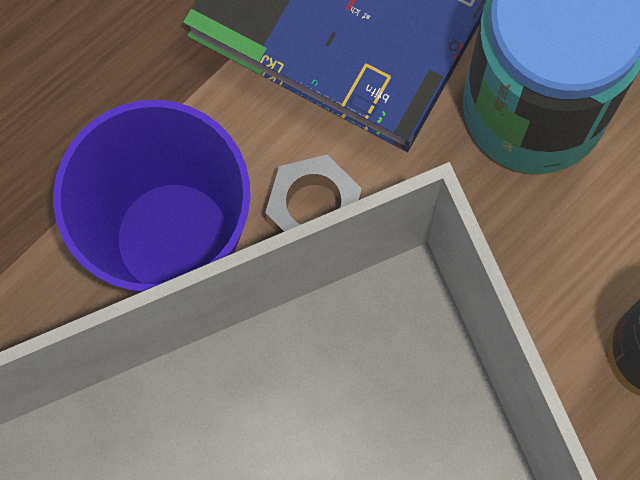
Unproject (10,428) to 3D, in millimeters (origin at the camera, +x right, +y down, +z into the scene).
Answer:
(-138, 84, 712)

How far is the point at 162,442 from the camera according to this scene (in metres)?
0.709

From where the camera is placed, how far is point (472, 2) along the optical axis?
2.405 ft

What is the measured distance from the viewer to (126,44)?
75.3 cm

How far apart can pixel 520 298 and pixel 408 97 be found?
0.341 feet

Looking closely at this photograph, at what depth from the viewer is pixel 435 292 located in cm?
72.2

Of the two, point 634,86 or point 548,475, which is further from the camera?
point 634,86

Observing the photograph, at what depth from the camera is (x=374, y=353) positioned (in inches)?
28.21

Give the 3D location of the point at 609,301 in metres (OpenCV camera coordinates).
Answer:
(0.131, 0.028, 0.723)

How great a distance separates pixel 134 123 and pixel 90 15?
0.111 metres

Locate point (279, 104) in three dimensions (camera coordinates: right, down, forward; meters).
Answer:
(-0.019, -0.063, 0.745)

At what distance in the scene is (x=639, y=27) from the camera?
0.619m

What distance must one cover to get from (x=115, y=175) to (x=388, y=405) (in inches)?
6.21

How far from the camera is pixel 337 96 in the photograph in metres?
0.725

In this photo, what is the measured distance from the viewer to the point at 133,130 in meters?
0.673

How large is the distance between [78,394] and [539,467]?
20.6cm

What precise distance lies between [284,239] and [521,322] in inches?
3.73

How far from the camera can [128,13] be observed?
0.756 metres

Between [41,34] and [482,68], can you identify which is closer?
[482,68]

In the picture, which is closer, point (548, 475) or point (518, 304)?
point (548, 475)

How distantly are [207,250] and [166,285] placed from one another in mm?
122
